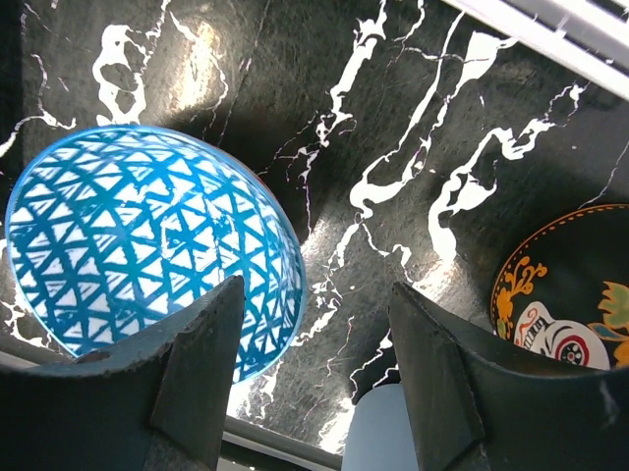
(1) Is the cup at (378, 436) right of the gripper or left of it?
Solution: right
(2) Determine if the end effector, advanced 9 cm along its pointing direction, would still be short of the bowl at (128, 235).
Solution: nope
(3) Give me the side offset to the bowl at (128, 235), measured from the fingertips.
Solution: left by 89 mm
